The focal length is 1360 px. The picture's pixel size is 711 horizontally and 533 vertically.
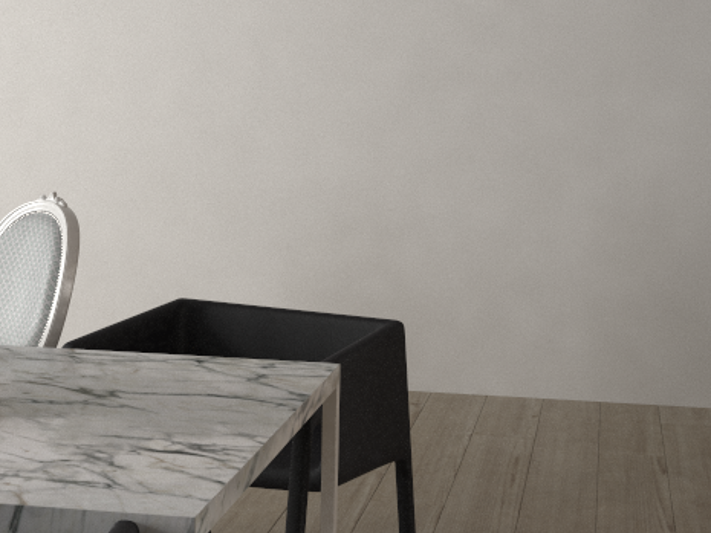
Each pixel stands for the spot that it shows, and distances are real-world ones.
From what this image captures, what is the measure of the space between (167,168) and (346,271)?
732 mm

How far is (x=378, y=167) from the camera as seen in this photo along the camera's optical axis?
468 centimetres

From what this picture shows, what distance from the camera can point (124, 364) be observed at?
2.46m

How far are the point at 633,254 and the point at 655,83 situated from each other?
0.58 meters

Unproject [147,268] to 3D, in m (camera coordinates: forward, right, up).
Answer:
(4.89, -0.74, 0.00)

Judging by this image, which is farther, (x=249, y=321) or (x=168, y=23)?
(x=168, y=23)

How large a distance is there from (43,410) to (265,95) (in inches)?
107

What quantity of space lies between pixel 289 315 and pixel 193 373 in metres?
0.59

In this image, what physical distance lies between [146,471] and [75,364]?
26.5 inches

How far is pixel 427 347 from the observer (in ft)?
15.5

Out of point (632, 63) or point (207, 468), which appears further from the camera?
point (632, 63)

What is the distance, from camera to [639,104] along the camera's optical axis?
4485mm

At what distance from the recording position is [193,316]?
3.07 meters

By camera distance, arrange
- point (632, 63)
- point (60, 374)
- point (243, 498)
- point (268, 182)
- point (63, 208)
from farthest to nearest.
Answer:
point (268, 182), point (632, 63), point (243, 498), point (63, 208), point (60, 374)

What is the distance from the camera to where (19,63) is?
487 cm

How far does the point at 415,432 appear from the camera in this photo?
4223 mm

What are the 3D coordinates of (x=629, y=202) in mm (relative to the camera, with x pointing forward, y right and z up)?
(4535, 924, 217)

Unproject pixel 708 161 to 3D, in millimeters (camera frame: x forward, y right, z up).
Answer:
(4466, 1180, 352)

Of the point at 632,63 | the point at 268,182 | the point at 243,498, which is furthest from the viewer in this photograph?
the point at 268,182

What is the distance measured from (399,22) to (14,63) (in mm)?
1397

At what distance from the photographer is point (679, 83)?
4451 millimetres

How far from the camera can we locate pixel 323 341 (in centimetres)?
293
